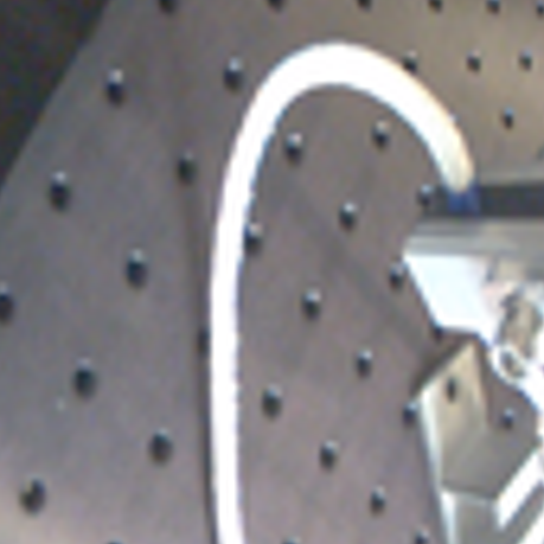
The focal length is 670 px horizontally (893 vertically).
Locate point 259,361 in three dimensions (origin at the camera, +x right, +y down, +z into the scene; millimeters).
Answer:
(-4, 19, 186)

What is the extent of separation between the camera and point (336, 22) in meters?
0.20

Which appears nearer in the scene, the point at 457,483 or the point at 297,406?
the point at 297,406

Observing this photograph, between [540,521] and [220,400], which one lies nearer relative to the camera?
[220,400]

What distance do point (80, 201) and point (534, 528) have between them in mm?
166

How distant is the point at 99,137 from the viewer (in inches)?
6.35

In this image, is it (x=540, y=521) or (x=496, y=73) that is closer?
(x=540, y=521)

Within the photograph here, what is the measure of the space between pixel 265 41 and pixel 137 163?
1.90 inches

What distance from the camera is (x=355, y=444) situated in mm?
205

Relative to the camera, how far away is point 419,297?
0.723 ft

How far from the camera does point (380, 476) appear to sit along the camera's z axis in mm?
210

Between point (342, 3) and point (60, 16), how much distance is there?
7.05 inches

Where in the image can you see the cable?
(259, 137)

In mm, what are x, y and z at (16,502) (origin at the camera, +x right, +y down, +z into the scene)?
(-61, 41, 149)

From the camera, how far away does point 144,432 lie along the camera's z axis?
16.7 cm

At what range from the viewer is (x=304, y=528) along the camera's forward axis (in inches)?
7.63

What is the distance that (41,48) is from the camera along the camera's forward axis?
31.4 cm

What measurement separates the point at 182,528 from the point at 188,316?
42 mm
